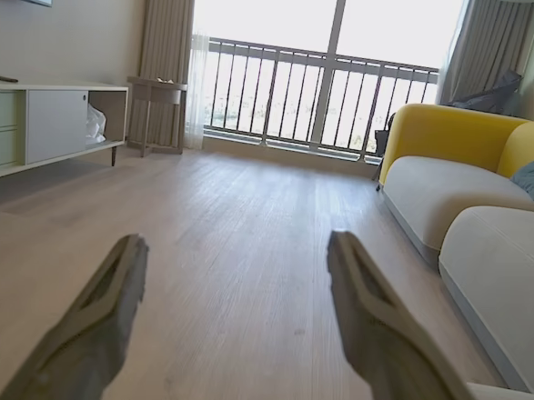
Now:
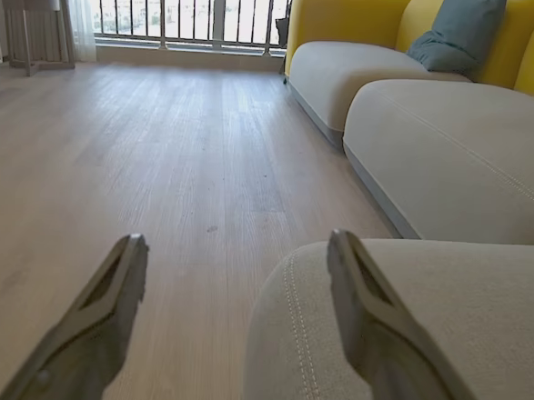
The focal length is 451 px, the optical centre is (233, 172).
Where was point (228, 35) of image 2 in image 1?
[326, 139]
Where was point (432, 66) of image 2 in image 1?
out of view
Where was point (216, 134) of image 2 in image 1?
[308, 233]
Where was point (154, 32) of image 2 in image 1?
[257, 129]
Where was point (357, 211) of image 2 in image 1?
[450, 335]
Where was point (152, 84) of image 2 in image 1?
[250, 176]
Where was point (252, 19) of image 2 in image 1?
[351, 127]
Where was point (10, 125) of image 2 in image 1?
[121, 200]
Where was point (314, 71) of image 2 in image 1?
[412, 186]
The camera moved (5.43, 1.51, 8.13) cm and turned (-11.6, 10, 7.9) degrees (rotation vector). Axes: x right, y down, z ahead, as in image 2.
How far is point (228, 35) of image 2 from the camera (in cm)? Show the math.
In image 1: (326, 139)
Lens distortion: small
With the camera's turn undone = (326, 139) rotated by (11.6, -10, -7.9) degrees = (236, 39)
Disparity in x = 236 - 228 = 8 px, too small to triangulate
Depth by eye ≈ 350.5 cm
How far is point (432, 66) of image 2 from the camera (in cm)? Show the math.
In image 1: out of view, so can't triangulate
Depth by eye ≈ 164.3 cm
